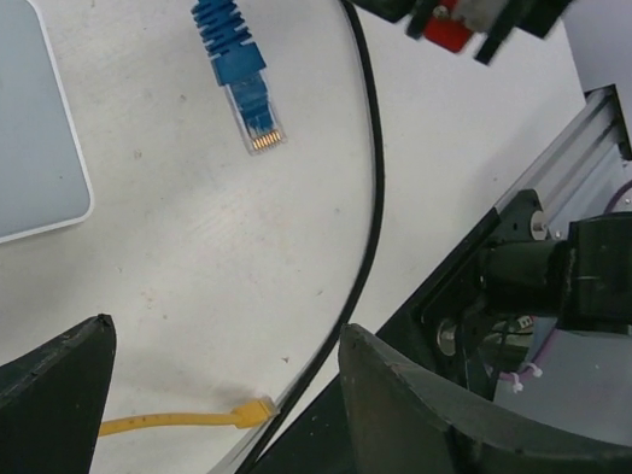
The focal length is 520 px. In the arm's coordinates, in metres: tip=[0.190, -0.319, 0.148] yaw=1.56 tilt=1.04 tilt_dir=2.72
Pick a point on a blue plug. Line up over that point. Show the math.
Blue plug: at (235, 57)
Going straight down, the gripper lands at: (78, 310)
Gap right in the picture ≈ -0.004 m
Gap up in the picture ≈ 0.075 m
Picture right, in the arm's axes = (cos(yaw), sin(yaw)) = (cos(1.56), sin(1.56)) = (0.011, 1.000)
Picture up, in the arm's axes = (-sin(yaw), cos(yaw)) = (-1.000, 0.011)
Move = gap right × picture right + gap up × picture up = -0.004 × (0.011, 1.000) + 0.075 × (-1.000, 0.011) = (-0.075, -0.003) m
New position = tip + move = (0.190, -0.319) + (-0.075, -0.003) = (0.115, -0.322) m
Length of the move = √((-0.075)² + (-0.003)²) = 0.075 m
Lined up before moving (within 0.02 m)? 0.075 ≥ 0.02, so no
